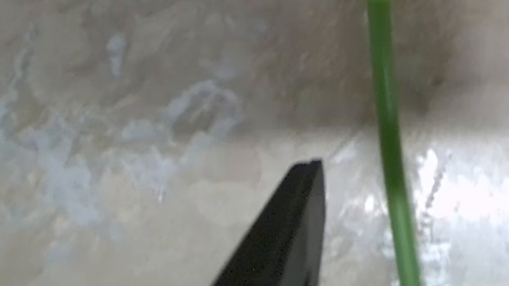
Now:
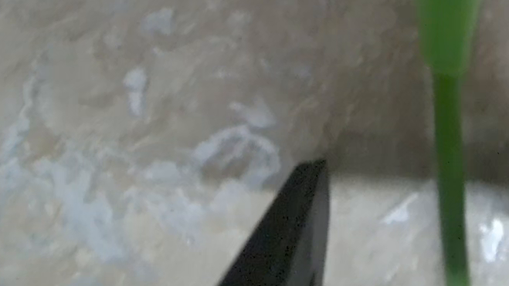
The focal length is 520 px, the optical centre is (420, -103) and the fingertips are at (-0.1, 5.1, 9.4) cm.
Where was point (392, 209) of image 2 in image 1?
[342, 148]
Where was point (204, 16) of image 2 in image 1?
out of view
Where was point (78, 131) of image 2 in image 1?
[63, 98]
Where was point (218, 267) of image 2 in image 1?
[204, 250]
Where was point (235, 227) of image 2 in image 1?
[204, 179]
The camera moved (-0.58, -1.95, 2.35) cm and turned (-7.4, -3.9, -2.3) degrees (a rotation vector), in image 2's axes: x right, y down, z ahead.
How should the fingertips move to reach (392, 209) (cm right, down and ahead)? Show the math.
In image 1: (342, 148)
Lens distortion: small
With the camera's turn undone = (342, 148) rotated by (7.4, 3.9, 2.3) degrees = (373, 66)
Disparity in y = 66 - 209 = -143 px
Pixels from centre = 66 - (-103) = 169 px
Depth = (focal length × move down - pixels from centre × move ahead) / disparity = (520 × (-1.95) - 169 × 2.35) / (-143) = (-1014 - 397.15) / (-143) = -1411.15 / (-143) = 9.9 cm
Right of the camera ≈ -0.5 cm
Down from the camera ≈ 5.6 cm
Offset = (right, down, depth) - fingertips = (-0.5, 5.6, 9.9) - (-0.1, 5.1, 9.4) = (-0.4, 0.5, 0.5) cm
Between the fingers? yes
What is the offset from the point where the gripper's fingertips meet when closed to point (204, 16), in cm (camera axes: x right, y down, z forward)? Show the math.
In image 1: out of view, so can't triangulate
Depth ≈ 9.4 cm
Right of the camera = (x - centre x) × depth / focal length = (204 - 420) × 9.4 / 520 = -3.9 cm
Down from the camera = (y - centre y) × depth / focal length = (16 - (-103)) × 9.4 / 520 = 2.2 cm
Offset = (right, down, depth) - fingertips = (-3.9, 2.2, 9.4) - (-0.1, 5.1, 9.4) = (-3.8, -2.9, 0.0) cm
Between the fingers? no
